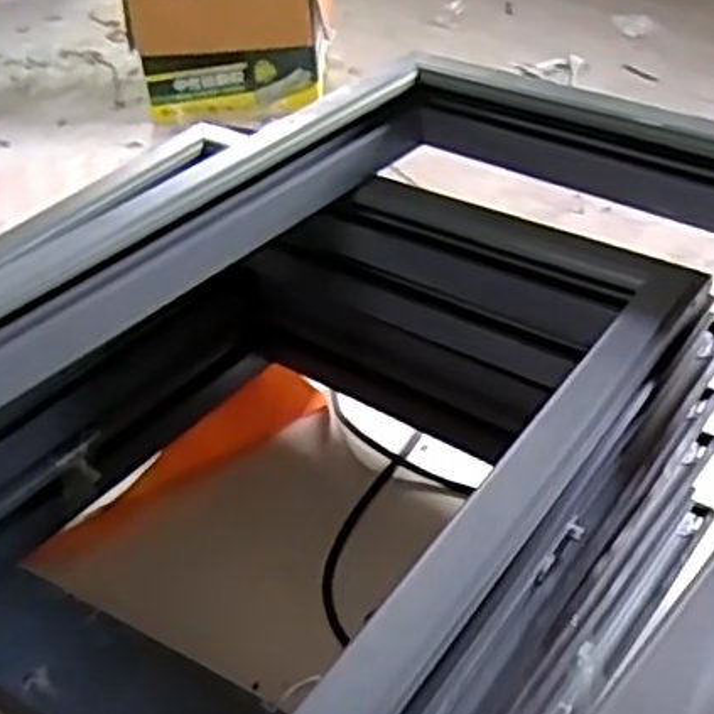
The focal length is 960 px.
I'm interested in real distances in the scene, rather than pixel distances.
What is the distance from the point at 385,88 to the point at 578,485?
422 mm

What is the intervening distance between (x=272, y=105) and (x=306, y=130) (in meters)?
1.05

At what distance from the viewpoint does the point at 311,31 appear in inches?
66.97

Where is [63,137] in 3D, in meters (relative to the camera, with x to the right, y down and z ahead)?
(-0.536, -0.401, 1.799)

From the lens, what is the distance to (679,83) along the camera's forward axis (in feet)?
6.10

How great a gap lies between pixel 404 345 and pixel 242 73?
0.96 m

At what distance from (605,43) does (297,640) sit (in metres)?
1.55

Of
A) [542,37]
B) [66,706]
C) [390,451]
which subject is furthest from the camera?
[542,37]

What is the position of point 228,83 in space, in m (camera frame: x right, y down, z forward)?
(-0.230, -0.492, 1.756)

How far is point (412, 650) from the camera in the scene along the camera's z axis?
1.583 ft

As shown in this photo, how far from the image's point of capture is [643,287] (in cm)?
71.0

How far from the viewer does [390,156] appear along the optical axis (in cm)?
87.4

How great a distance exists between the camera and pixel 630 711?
0.35 m

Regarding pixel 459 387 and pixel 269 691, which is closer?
pixel 269 691

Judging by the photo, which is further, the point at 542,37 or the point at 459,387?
the point at 542,37

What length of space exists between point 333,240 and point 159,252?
8.87 inches

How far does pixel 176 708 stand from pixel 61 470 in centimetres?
25.8

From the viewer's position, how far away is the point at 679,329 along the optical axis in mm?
692

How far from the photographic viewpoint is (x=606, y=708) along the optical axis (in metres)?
0.35

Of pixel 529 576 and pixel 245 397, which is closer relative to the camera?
pixel 529 576

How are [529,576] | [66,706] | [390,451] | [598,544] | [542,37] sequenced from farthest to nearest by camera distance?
[542,37], [390,451], [66,706], [598,544], [529,576]

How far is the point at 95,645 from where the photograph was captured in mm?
838

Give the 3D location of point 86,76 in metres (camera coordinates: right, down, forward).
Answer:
(-0.556, -0.578, 2.031)
